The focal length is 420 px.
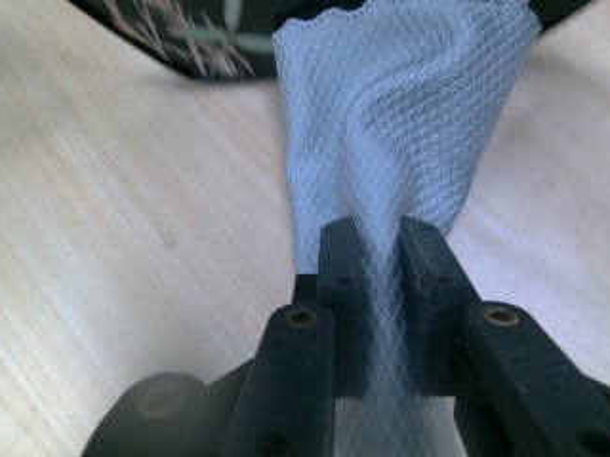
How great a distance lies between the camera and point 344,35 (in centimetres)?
11.0

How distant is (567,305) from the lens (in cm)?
11.5

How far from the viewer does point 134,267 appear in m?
0.142

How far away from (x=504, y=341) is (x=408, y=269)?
2.7cm

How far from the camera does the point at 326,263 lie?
83 mm

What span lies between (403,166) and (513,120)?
59 millimetres

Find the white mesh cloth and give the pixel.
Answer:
(393, 134)

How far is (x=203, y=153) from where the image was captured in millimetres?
148

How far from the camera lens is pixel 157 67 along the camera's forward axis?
0.160 m

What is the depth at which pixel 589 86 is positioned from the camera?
5.07 inches

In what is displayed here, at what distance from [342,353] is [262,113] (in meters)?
0.098

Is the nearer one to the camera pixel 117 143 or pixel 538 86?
pixel 538 86

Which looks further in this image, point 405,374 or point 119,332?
point 119,332

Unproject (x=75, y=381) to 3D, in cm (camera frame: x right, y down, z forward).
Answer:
(-7.2, 4.8, 13.6)

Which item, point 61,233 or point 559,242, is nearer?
point 559,242

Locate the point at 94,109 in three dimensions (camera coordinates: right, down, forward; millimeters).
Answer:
(-78, -44, 161)

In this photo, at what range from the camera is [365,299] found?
0.290 feet
